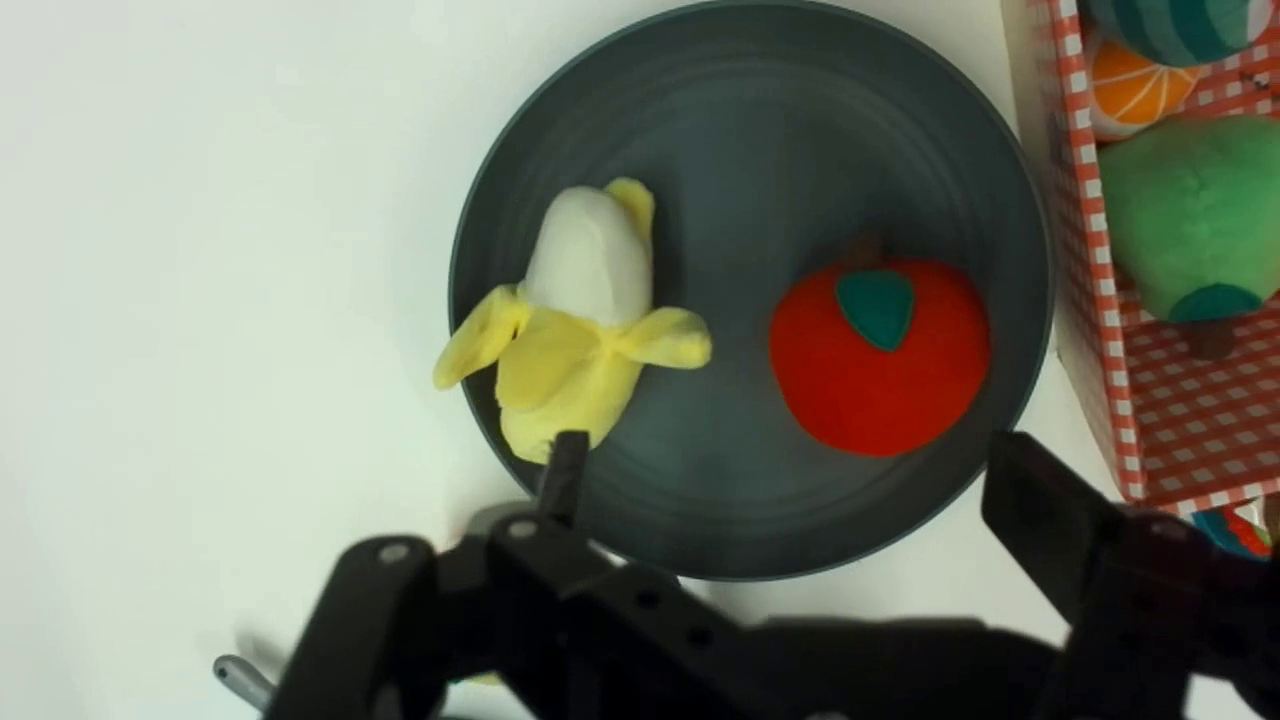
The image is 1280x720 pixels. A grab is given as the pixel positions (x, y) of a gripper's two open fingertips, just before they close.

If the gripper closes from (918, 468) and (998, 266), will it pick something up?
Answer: No

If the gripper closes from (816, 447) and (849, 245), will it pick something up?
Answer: Yes

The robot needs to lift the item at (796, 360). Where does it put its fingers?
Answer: [[771, 395], [996, 322]]

